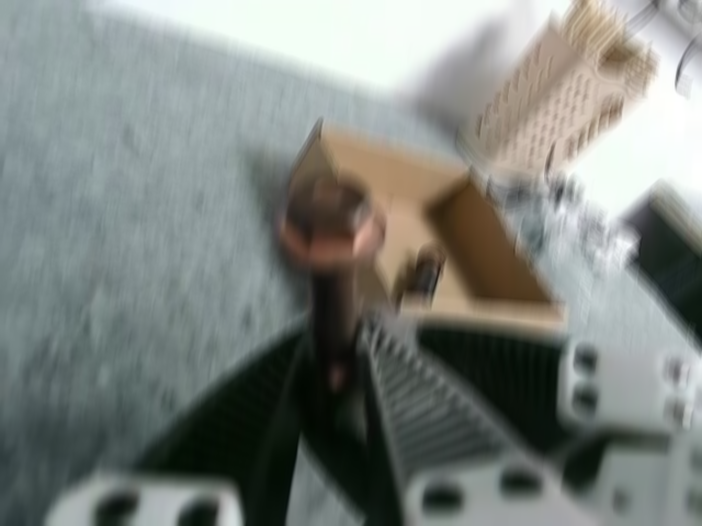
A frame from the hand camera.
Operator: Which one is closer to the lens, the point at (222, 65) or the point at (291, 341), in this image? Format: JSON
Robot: {"answer": "point at (291, 341)"}
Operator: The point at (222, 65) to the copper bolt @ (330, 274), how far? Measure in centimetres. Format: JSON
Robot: {"answer_cm": 32.4}
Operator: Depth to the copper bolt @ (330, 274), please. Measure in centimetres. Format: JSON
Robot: {"answer_cm": 10.4}
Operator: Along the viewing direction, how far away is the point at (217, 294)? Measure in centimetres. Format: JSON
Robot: {"answer_cm": 23.7}
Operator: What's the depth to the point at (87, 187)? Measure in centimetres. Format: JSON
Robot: {"answer_cm": 23.7}
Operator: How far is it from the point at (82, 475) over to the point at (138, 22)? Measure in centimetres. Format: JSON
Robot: {"answer_cm": 31.1}
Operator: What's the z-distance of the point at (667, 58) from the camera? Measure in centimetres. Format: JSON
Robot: {"answer_cm": 70.1}
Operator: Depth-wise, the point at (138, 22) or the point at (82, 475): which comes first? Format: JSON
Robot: {"answer": "point at (82, 475)"}
